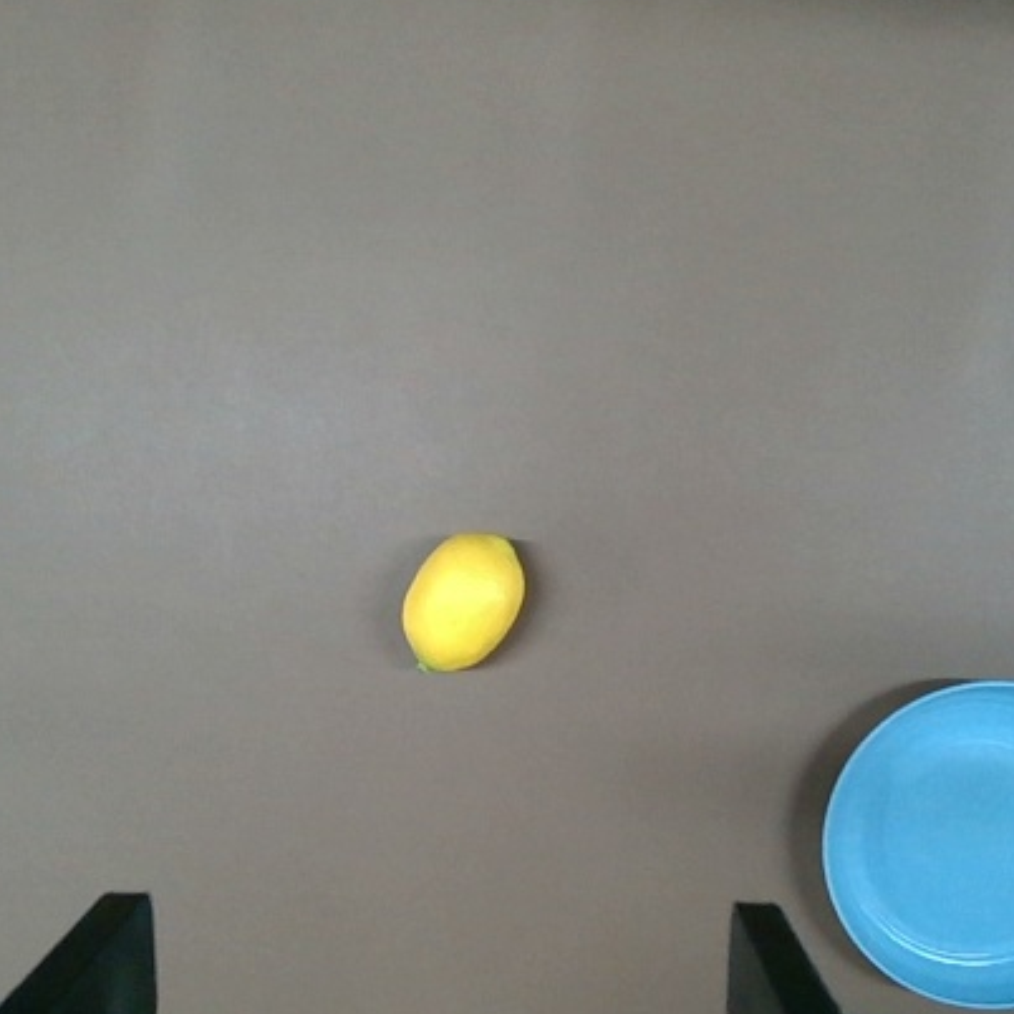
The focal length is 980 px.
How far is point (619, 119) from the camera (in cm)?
58.9
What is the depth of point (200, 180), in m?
0.605
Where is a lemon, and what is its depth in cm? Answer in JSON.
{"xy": [465, 594], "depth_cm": 54.5}
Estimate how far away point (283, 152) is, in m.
0.601
